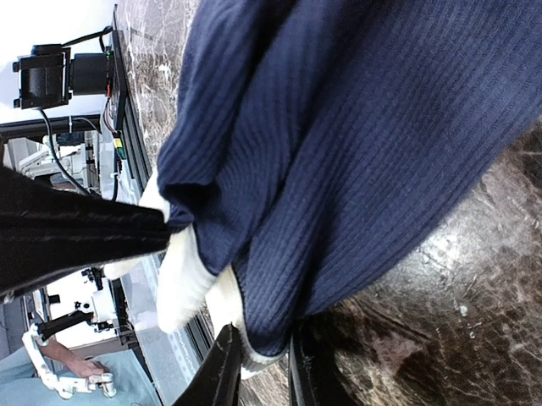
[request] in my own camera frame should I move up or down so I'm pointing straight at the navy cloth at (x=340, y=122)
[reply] up
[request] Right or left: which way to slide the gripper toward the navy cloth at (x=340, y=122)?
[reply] right
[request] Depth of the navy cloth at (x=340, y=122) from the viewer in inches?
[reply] approx. 2.3 inches
